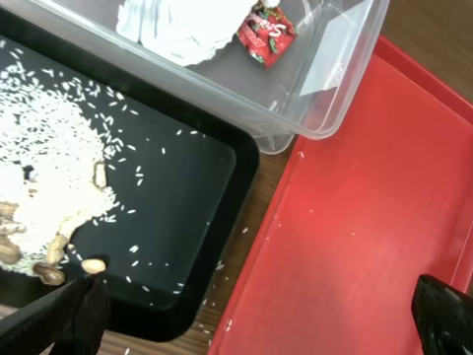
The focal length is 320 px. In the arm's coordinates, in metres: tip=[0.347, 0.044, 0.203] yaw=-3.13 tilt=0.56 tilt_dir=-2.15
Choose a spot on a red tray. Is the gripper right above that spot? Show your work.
Red tray: pixel (381, 212)
Spot straight below the gripper: (184, 213)
Gap right in the image ~ 0.224 m
Gap up in the image ~ -0.005 m
Image right, in the arm's axes = (cos(yaw), sin(yaw)) = (cos(-3.13), sin(-3.13)) = (-1.000, -0.012)
Image up, in the arm's axes = (-sin(yaw), cos(yaw)) = (0.012, -1.000)
Move = gap right * image right + gap up * image up = 0.224 * (-1.000, -0.012) + (-0.005) * (0.012, -1.000) = (-0.224, 0.002) m
Target = tip + move = (0.347, 0.044) + (-0.224, 0.002) = (0.123, 0.046) m
Distance to move = sqrt((-0.224)**2 + 0.002**2) = 0.224 m
Lined up (within 0.02 m)? 0.224 >= 0.02, so no
